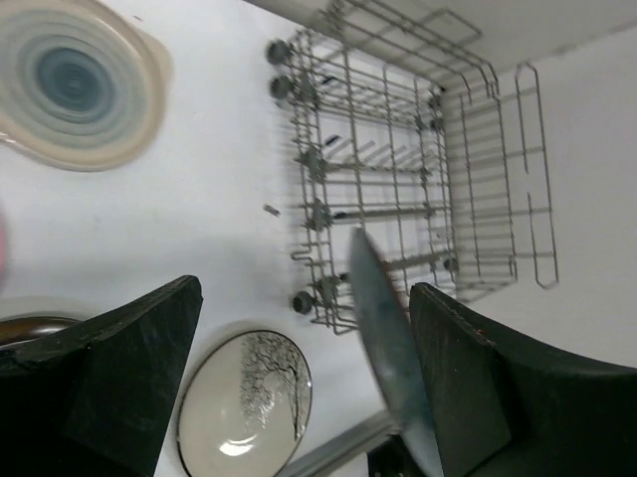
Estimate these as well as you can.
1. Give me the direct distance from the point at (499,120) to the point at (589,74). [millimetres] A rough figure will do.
177 millimetres
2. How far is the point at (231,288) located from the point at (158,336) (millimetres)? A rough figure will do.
429 millimetres
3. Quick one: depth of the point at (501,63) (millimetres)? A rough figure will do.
797 millimetres
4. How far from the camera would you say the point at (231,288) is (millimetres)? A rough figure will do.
534 millimetres
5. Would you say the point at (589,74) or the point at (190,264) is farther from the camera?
The point at (589,74)
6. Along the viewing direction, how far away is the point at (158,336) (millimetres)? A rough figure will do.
112 millimetres
